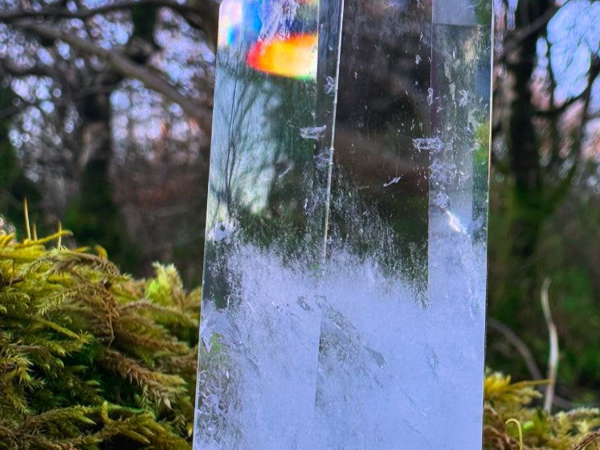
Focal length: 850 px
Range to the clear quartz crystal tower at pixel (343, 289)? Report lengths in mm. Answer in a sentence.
The clear quartz crystal tower at pixel (343, 289) sits about 93 mm away.
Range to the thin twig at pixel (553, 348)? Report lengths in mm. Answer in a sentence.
The thin twig at pixel (553, 348) sits about 165 mm away.
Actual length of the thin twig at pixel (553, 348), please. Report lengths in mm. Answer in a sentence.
I'd say 27 mm.
